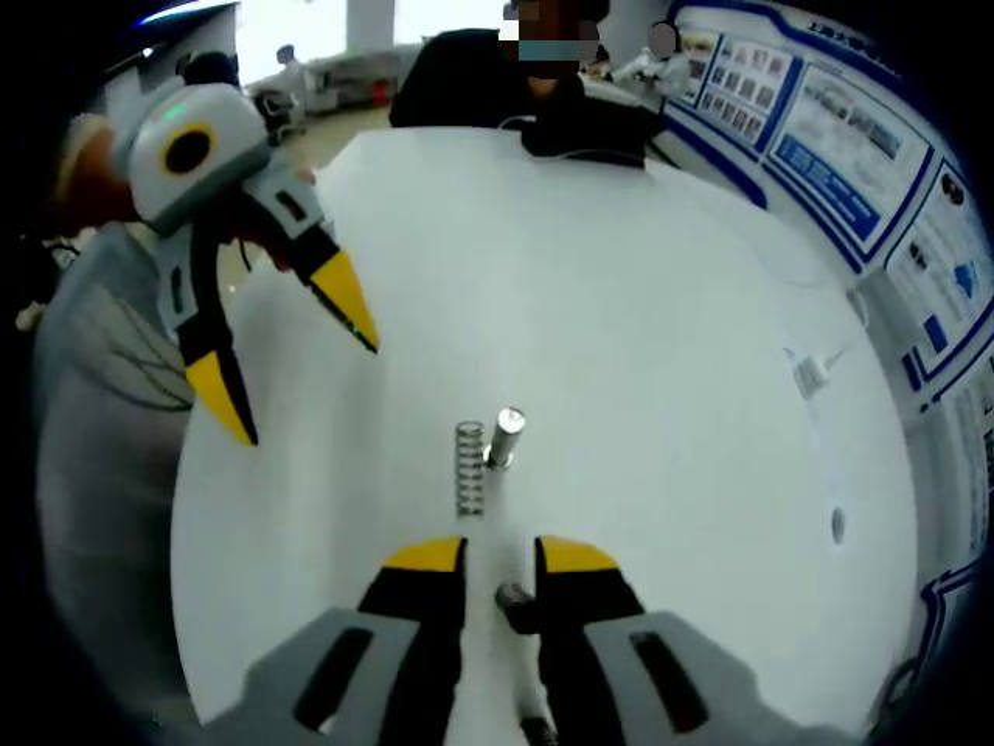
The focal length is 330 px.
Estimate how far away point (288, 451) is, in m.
0.169
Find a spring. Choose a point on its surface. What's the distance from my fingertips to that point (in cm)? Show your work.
Where the fingertips would meet: at (512, 533), depth ≈ 12.5 cm
Spring: at (468, 431), depth ≈ 18.8 cm
Ahead = object depth − fingertip depth = 18.8 − 12.5 = 6.3 cm
Right of the fingertips ≈ -2.4 cm
Down from the fingertips ≈ -3.4 cm
Straight-line distance = √(ahead² + right² + down²) = √(6.3² + (-2.4)² + (-3.4)²) = 7.6 cm
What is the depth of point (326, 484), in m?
0.165
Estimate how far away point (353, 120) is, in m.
2.440
